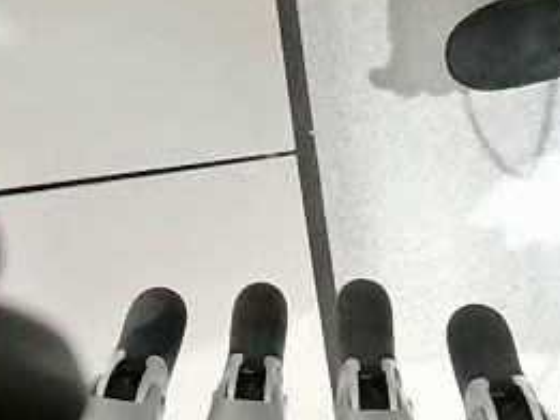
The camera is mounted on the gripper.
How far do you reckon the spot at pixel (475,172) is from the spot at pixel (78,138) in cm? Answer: 33 centimetres.
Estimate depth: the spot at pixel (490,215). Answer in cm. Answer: 56 centimetres.
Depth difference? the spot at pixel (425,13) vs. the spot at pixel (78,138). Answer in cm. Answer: 21 centimetres.
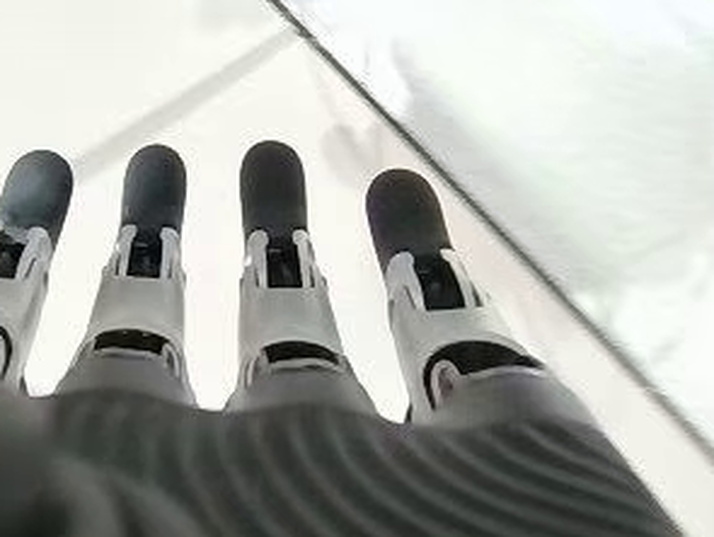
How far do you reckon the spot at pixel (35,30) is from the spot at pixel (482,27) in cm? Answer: 35 centimetres.
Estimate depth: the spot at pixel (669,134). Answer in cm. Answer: 58 centimetres.
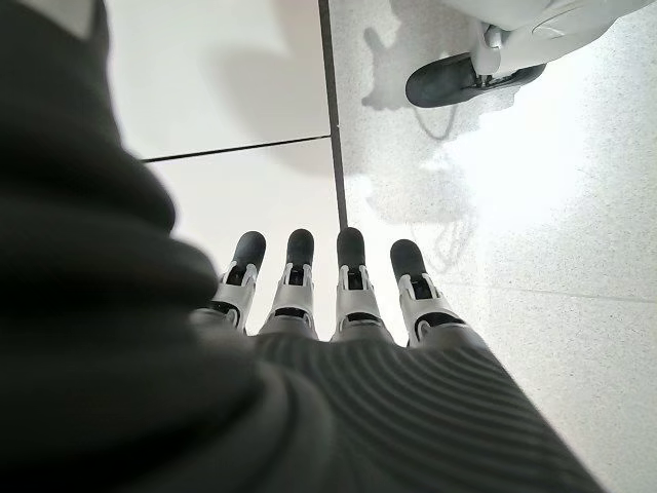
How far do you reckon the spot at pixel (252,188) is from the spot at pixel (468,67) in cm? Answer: 34 centimetres.
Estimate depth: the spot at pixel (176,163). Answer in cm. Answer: 30 centimetres.
